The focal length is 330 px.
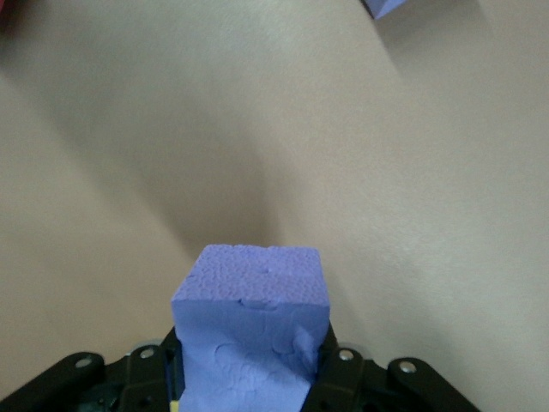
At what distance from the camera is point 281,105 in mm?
223

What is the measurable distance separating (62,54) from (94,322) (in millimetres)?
202

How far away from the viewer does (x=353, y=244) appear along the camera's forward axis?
23.8 centimetres

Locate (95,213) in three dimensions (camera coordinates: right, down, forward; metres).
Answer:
(-0.136, 0.003, 0.248)

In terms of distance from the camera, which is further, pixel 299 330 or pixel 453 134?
pixel 453 134

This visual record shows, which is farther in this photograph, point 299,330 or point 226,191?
point 226,191

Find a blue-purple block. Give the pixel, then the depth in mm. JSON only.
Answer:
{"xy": [254, 334], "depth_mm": 120}

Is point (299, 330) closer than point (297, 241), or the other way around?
point (299, 330)

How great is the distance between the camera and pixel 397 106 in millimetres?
218

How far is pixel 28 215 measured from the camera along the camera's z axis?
0.252 meters

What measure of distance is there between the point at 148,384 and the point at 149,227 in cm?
17.0

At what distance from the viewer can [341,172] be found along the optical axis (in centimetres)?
22.9

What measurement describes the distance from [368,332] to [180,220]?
164 mm

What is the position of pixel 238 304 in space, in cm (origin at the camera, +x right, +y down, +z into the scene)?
(-1.4, 3.3, 11.7)

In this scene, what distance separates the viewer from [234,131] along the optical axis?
229mm

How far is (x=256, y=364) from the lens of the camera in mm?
124

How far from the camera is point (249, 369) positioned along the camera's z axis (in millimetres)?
124

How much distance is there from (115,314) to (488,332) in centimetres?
28.6
